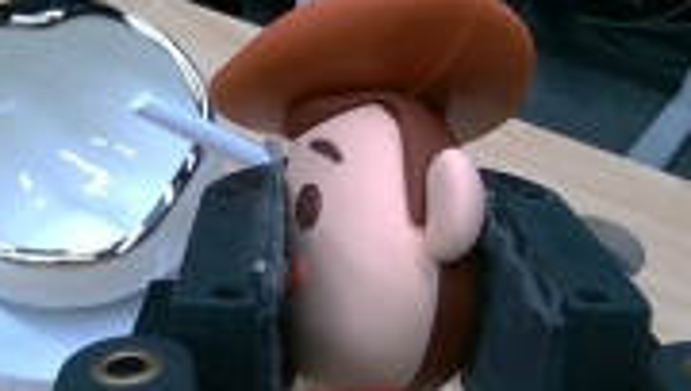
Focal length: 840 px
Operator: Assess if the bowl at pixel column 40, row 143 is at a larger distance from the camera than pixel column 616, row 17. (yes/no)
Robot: no
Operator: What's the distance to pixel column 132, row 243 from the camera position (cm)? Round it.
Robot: ~32 cm
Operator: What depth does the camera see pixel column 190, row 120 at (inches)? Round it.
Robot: ~9 in
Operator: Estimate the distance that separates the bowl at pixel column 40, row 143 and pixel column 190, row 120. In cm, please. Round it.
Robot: ~19 cm
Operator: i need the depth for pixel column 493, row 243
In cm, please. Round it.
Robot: ~10 cm
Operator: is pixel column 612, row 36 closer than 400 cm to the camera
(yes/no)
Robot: yes
